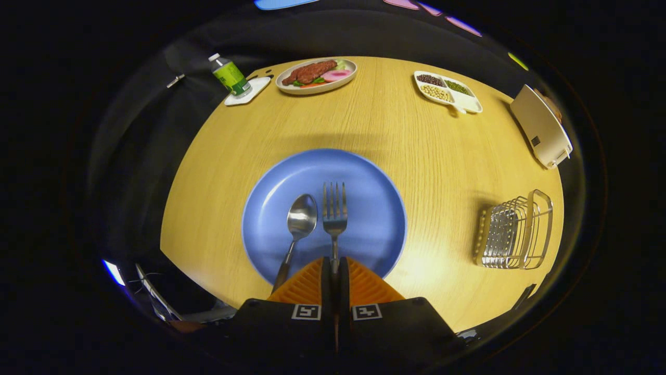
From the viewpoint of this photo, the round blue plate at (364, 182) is 21.6 centimetres away.
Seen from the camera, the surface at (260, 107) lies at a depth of 32.8 centimetres.
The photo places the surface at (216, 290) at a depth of 20.4 centimetres.
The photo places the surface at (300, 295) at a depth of 8.3 centimetres.
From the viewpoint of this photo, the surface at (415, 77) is 27.6 centimetres away.
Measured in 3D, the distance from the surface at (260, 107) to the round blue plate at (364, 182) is 33.3 centimetres.
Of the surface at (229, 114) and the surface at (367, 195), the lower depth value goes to the surface at (367, 195).
